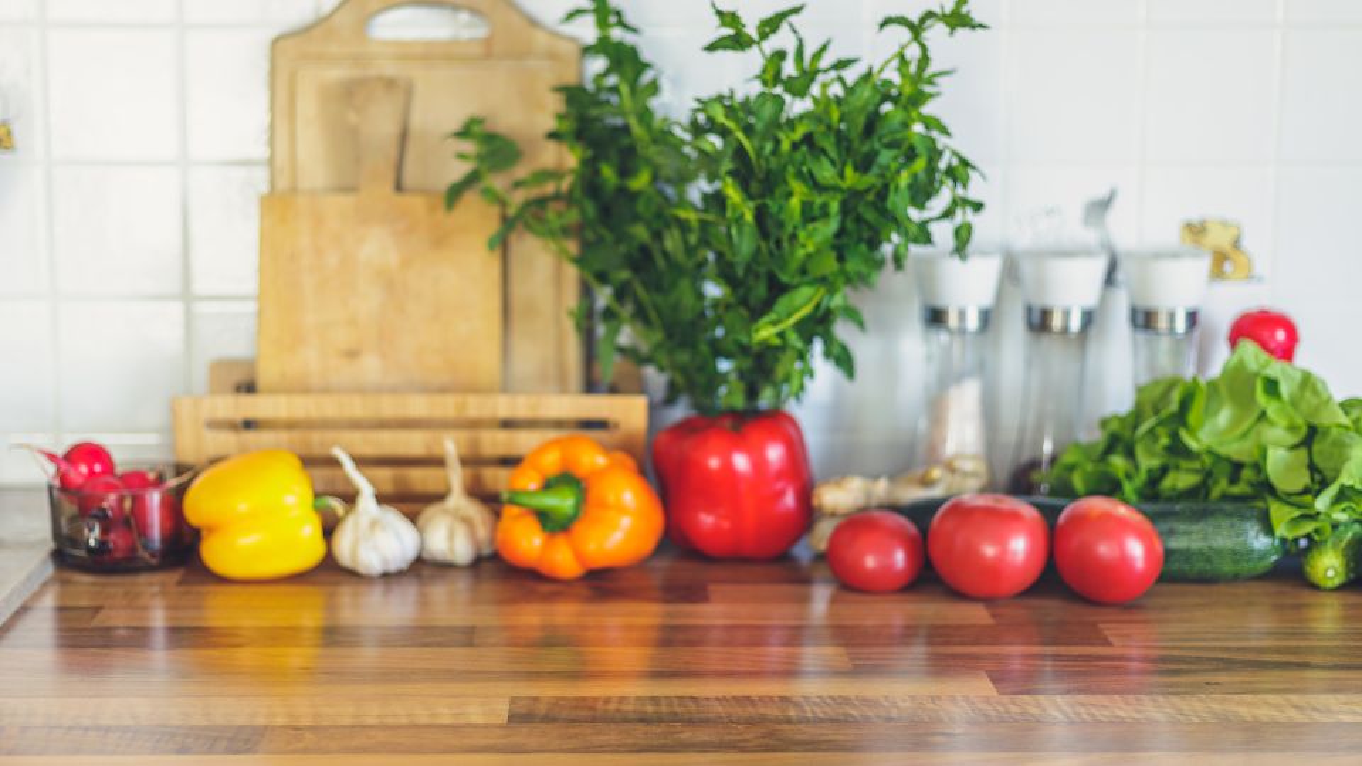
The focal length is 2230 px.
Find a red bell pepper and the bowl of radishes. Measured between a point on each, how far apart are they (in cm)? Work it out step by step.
Red bell pepper: pixel (735, 484), depth ≈ 118.3 cm
Bowl of radishes: pixel (117, 511), depth ≈ 115.3 cm
Gap in the image plane ≈ 32.1 cm
Depth gap = 118.3 − 115.3 = 3.0 cm
Total distance = √(gap in the image plane² + depth gap²) = √(32.1² + 3.0²) = 32.2 cm
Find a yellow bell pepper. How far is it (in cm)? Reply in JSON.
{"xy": [256, 517], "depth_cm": 115.0}
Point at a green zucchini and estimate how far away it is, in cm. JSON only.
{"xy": [1183, 536], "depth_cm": 115.0}
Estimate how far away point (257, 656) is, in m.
1.050
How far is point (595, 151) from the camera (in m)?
1.215
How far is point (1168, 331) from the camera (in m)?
1.232
